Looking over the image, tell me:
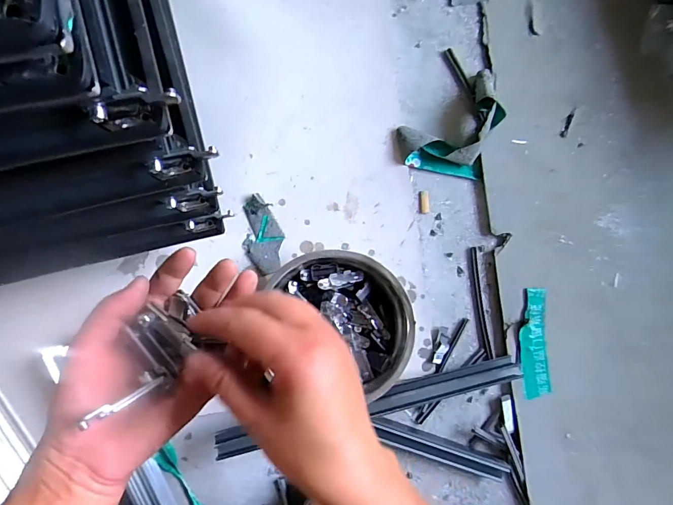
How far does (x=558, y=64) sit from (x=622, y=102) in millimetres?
107

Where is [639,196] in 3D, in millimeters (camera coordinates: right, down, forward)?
(413, -77, 556)

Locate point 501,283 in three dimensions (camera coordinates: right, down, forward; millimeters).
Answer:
(223, 42, 550)

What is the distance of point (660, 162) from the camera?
57.4 centimetres

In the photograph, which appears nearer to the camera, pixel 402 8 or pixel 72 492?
pixel 72 492

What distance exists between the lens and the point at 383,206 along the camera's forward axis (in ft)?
1.770

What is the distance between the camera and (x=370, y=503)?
0.710ft

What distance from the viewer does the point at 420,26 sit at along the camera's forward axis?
0.551 metres

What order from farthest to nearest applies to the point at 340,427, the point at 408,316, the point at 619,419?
the point at 619,419, the point at 408,316, the point at 340,427

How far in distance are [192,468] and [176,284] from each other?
1.094 feet

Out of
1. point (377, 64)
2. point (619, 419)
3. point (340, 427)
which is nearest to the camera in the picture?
point (340, 427)

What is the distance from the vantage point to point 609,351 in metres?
0.677

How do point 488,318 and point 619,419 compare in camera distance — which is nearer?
point 488,318

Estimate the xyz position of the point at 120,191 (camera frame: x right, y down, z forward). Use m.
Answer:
(-0.164, -0.046, 0.309)

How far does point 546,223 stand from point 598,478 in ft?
1.175

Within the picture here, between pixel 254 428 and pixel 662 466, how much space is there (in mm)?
734

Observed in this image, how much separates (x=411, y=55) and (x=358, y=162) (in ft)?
0.543

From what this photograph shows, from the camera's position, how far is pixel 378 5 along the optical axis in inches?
21.36

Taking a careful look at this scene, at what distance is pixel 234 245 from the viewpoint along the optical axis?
511 mm

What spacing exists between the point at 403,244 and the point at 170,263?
1.088 ft

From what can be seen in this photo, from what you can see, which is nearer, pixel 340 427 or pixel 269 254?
pixel 340 427

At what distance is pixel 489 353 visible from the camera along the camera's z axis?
553 millimetres

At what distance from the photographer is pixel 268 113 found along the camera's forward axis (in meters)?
0.524
